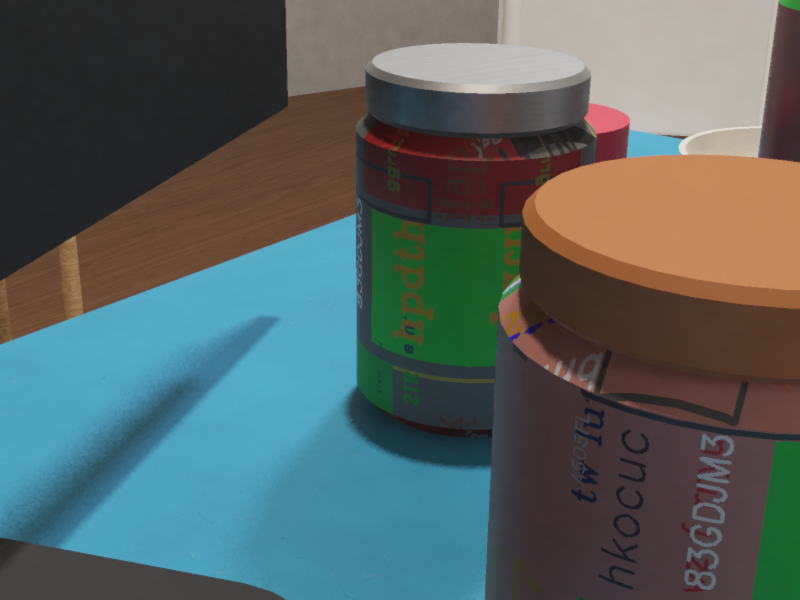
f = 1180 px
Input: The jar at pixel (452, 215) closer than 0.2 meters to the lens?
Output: No.
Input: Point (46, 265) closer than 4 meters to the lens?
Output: Yes.
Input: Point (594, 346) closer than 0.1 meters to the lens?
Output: No.
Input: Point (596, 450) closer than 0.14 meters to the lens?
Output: No.
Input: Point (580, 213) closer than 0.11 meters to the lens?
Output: No.
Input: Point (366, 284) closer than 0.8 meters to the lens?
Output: Yes.
